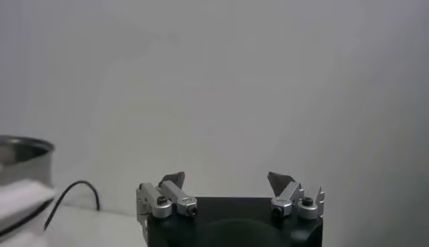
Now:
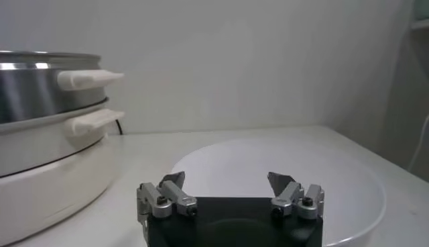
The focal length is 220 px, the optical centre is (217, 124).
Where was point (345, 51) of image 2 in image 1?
[383, 158]
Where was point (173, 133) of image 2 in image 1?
hidden
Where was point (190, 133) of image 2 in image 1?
hidden
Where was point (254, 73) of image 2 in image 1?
[262, 167]
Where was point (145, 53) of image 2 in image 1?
[140, 125]
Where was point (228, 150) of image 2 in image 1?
out of view
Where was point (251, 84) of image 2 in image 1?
[256, 180]
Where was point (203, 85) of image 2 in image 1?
[199, 171]
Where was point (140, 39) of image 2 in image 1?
[137, 110]
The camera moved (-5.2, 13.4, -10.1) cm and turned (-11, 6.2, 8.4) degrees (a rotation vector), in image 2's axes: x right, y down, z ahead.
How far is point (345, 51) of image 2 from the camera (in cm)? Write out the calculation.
Match in image 1: (383, 158)
Lens distortion: small
With the camera's turn undone = (383, 158) rotated by (11, -6.2, -8.4) degrees = (348, 94)
Parallax in y = 94 - 51 = 43 px
Pixels from centre = 94 - 124 = -30 px
Depth = (focal length × move down - pixels from centre × move ahead) / parallax = (220 × 13.4 - (-30) × (-10.1)) / 43 = (2948 - 303) / 43 = 2645 / 43 = 61.5 cm
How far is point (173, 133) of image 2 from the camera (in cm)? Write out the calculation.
Match in image 1: hidden, so can't triangulate
Depth ≈ 67.0 cm
